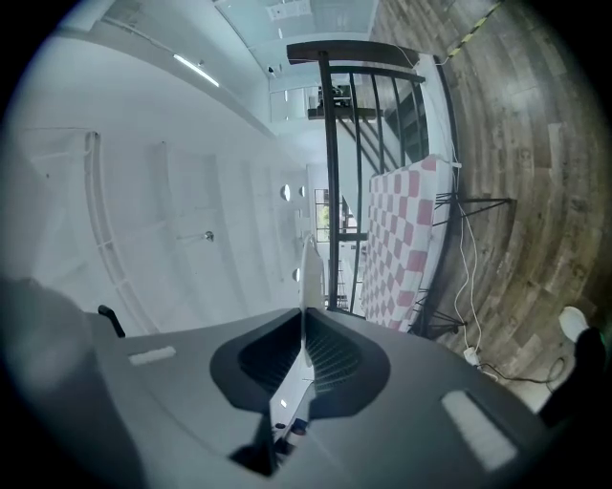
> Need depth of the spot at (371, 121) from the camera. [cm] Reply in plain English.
In this image, the depth of the spot at (371, 121) is roughly 200.7 centimeters.
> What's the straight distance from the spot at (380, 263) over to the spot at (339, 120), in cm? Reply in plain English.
From the spot at (380, 263) to the spot at (339, 120) it is 260.1 centimeters.
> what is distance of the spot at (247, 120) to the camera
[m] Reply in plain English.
Looking through the camera, the spot at (247, 120) is about 1.819 meters away.
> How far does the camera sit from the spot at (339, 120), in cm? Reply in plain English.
Looking through the camera, the spot at (339, 120) is about 210.1 centimeters away.
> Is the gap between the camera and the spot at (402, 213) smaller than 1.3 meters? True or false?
true
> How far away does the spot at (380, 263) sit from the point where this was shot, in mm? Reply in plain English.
Seen from the camera, the spot at (380, 263) lies at a depth of 820 millimeters.
